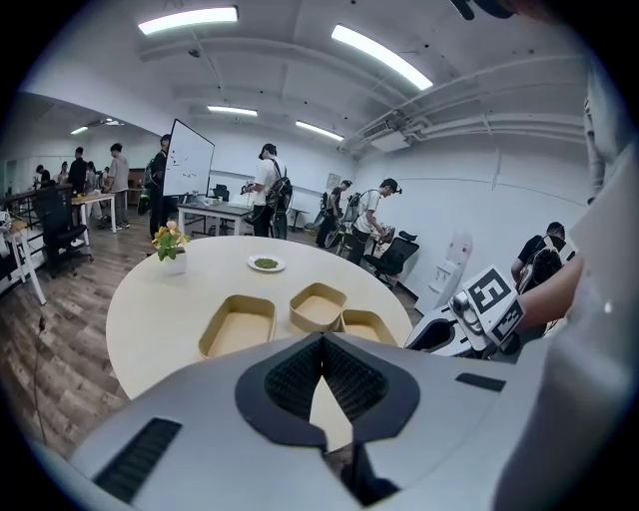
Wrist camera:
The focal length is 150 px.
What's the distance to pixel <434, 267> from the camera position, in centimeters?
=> 202.7
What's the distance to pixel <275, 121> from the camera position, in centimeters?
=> 327.9
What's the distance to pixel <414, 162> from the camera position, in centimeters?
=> 249.7
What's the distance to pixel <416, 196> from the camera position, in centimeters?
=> 245.2
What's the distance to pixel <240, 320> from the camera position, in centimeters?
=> 29.5
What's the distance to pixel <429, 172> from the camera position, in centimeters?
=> 218.4
